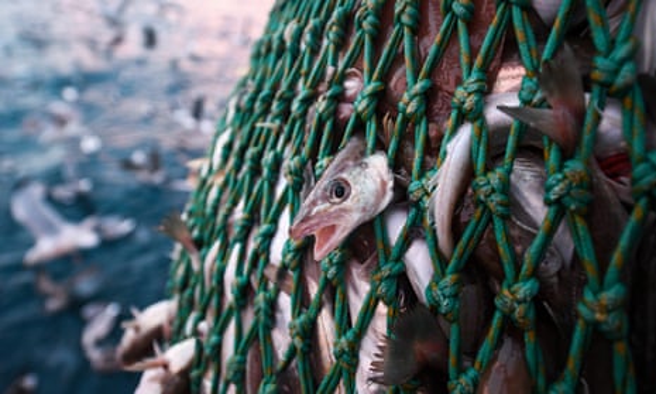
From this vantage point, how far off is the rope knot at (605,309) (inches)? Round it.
Roughly 17 in.
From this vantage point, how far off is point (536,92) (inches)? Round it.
Roughly 19 in.
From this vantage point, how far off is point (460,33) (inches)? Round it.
Roughly 21 in.
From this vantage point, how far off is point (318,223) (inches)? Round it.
Roughly 23 in.
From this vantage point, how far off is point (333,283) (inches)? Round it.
Roughly 23 in.
